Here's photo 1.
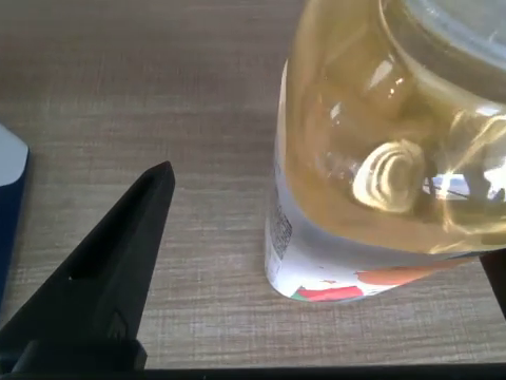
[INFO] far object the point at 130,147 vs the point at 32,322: The point at 130,147.
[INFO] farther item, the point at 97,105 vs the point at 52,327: The point at 97,105.
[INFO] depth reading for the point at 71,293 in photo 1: 7.5 cm.
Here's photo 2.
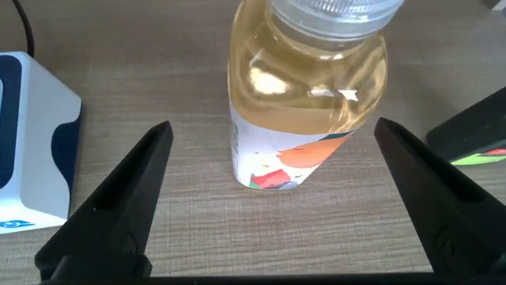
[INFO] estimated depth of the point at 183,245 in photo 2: 20.5 cm.
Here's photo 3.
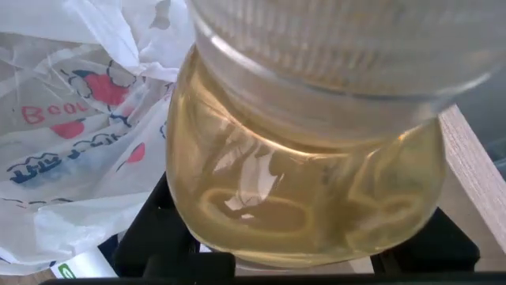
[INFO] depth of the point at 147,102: 29.5 cm.
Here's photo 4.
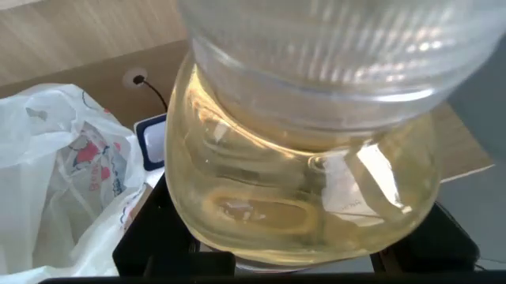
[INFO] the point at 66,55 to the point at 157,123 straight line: 21.1 cm.
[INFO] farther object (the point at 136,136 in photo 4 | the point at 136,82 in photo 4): The point at 136,82 in photo 4.
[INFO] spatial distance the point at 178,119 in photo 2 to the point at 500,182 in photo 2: 31.2 cm.
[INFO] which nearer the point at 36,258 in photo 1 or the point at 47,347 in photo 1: The point at 47,347 in photo 1.
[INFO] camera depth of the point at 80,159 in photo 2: 22.1 cm.
